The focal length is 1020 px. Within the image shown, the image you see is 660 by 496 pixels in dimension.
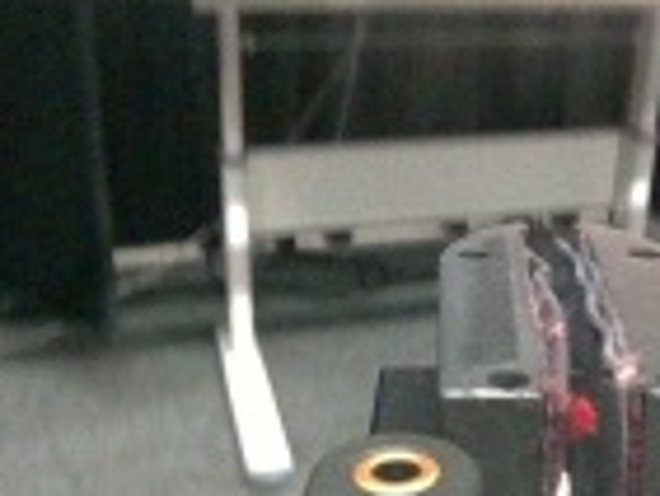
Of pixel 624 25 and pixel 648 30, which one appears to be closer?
pixel 648 30

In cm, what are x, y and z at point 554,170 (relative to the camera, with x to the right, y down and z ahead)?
(40.3, -13.7, 178.6)

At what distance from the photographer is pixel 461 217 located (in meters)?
1.78

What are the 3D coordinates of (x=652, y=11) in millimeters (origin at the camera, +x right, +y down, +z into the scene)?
(562, -410, 1721)

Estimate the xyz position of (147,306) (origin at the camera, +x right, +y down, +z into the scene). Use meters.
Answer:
(-0.351, 0.117, 2.062)

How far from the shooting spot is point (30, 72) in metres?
1.62

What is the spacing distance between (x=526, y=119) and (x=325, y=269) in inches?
20.63

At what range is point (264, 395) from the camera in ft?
5.56

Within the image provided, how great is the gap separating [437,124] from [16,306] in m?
0.85

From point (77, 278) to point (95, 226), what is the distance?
0.12 metres

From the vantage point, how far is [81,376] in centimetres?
182.1

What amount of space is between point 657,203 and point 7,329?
4.847 ft

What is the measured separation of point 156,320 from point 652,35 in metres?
1.06

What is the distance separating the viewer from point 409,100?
6.425ft

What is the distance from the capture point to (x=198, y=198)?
2.13m

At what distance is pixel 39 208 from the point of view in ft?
5.66

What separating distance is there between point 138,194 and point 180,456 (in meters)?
0.67

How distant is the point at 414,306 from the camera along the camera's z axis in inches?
80.59

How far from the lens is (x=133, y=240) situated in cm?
213.8

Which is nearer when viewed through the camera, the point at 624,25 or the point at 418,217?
the point at 418,217
